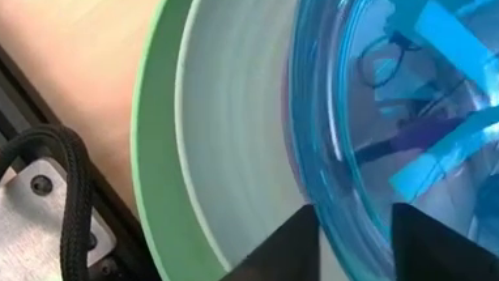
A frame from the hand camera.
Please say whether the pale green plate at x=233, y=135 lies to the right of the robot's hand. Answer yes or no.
no
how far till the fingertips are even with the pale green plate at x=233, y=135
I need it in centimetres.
6.6
